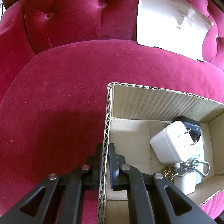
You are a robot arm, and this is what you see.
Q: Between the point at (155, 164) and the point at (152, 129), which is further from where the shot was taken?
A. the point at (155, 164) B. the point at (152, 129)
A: B
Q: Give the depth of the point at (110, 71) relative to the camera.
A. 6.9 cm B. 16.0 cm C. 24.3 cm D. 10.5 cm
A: C
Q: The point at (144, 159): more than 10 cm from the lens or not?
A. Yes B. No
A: A
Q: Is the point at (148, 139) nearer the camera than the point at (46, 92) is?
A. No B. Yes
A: B
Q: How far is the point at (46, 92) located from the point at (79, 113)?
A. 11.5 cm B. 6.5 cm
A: A
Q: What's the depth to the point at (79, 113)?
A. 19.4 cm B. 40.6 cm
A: A
